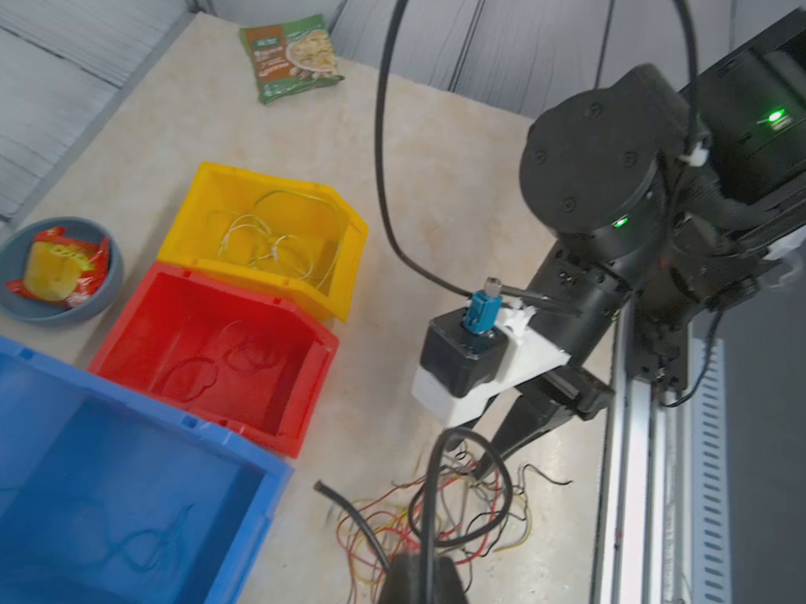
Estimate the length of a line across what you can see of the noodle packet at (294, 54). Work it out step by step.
Real span ≈ 11.9 cm
Edge pixels: (253, 66), (331, 44)
Apparent span = sqrt((331 - 253)^2 + (66 - 44)^2) = 81 px
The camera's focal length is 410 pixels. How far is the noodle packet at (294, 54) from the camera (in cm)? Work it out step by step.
Depth = focal length * real span / apparent span = 410 * 11.9 / 81 = 60.2 cm
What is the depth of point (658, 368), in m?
0.47
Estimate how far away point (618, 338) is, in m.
0.49
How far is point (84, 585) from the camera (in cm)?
33.8
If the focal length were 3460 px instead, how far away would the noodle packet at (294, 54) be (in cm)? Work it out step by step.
Depth = focal length * real span / apparent span = 3460 * 11.9 / 81 = 508.3 cm
